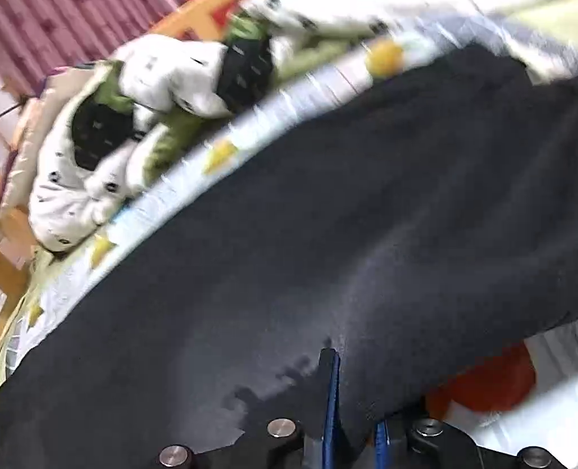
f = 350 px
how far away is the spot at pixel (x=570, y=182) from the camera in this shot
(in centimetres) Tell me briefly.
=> Depth: 12 centimetres.
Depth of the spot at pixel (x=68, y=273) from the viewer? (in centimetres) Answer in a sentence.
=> It's roughly 56 centimetres from the lens.
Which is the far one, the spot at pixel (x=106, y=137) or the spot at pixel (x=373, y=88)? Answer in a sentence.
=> That would be the spot at pixel (x=106, y=137).
